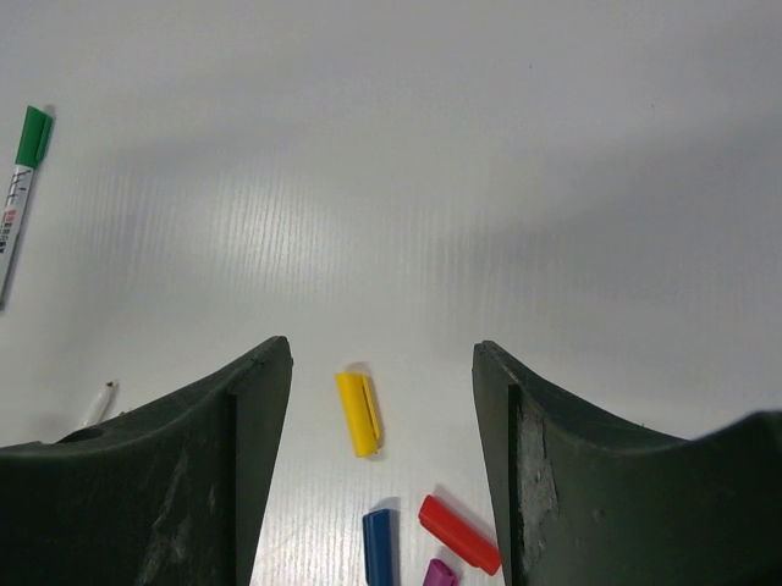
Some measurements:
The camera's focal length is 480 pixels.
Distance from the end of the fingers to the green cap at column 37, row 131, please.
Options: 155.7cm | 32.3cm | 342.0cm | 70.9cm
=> 32.3cm
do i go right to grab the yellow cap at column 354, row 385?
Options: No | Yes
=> No
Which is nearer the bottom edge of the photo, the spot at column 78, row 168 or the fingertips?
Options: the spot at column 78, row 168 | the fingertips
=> the fingertips
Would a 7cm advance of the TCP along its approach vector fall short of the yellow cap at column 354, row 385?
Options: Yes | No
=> No
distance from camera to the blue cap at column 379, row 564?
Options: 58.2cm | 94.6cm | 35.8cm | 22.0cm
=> 22.0cm
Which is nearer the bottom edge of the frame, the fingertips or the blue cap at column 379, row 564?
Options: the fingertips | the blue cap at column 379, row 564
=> the blue cap at column 379, row 564
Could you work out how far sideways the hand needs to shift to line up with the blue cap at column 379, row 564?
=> Left: 0.6cm.
